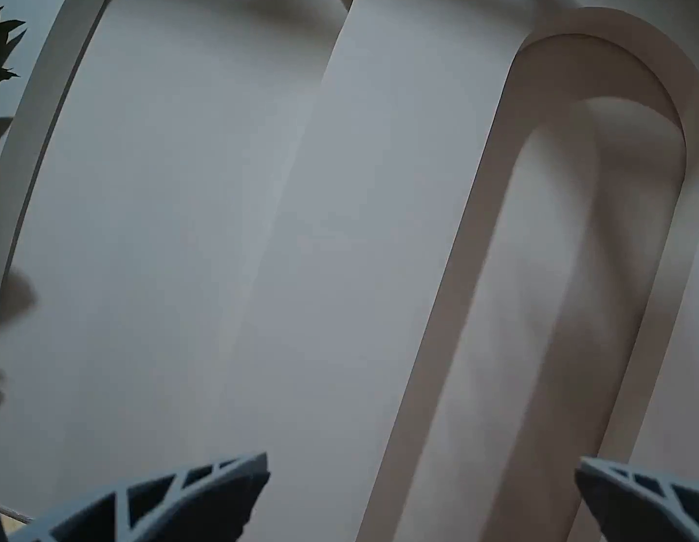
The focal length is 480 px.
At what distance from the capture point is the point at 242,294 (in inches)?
59.25

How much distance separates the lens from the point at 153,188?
151.7cm

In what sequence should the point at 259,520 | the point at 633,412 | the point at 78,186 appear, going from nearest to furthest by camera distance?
the point at 259,520 < the point at 633,412 < the point at 78,186

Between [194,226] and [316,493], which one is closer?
[316,493]

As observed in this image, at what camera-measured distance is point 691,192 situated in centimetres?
150.0

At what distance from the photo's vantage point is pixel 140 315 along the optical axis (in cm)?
149.8

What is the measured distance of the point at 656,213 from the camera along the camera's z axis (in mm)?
1579

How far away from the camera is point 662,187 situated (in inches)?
62.36

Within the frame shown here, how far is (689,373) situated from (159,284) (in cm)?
172.7

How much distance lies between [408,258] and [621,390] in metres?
0.921

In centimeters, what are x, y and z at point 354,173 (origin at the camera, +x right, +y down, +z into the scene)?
(0.9, -27.5, 136.1)

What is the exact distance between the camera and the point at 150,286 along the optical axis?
150.3 cm

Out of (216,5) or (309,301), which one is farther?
(216,5)

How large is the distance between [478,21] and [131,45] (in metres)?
1.082

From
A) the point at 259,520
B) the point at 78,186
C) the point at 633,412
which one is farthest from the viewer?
the point at 78,186

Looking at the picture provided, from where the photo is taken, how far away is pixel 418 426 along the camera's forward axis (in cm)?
151.5

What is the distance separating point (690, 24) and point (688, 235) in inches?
29.09

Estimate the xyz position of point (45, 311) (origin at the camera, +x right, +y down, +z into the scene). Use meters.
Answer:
(-0.956, 0.115, 1.493)

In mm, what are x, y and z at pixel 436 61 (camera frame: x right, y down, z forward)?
(242, -614, 1380)

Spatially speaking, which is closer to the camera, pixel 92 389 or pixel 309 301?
pixel 309 301

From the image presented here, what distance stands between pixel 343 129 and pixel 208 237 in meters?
0.528

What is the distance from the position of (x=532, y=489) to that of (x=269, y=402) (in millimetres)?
969

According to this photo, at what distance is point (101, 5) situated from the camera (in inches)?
59.69
